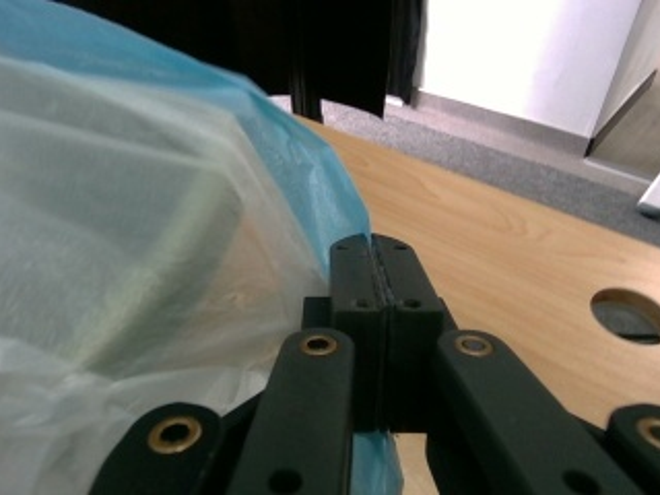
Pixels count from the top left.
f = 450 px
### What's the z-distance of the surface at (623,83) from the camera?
1.56 m

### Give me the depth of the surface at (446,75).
1.72 m

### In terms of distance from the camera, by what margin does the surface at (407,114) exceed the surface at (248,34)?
0.49 m

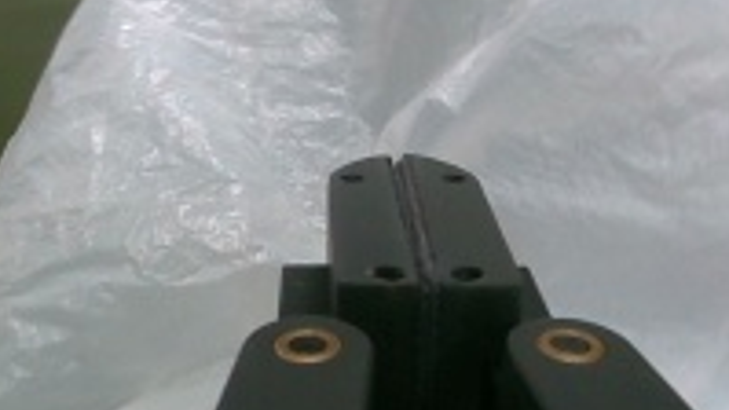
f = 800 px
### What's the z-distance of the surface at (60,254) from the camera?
0.13 m

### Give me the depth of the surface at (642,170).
0.13 m

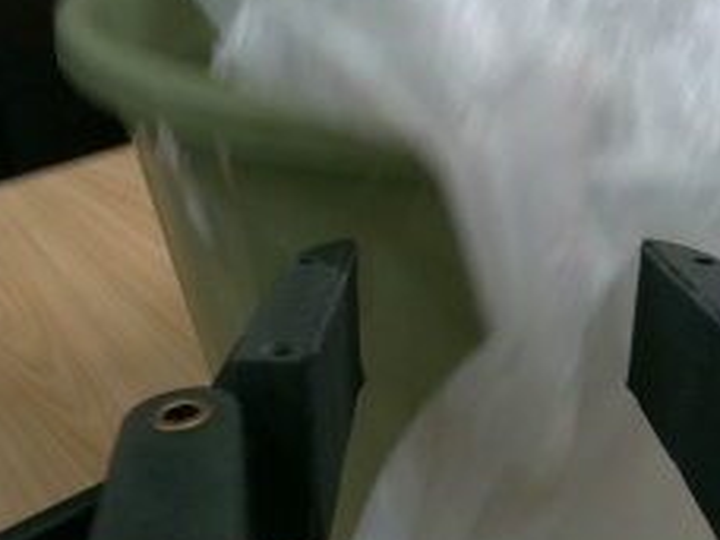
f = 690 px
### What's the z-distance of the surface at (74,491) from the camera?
0.30 m

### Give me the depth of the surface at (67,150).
1.27 m

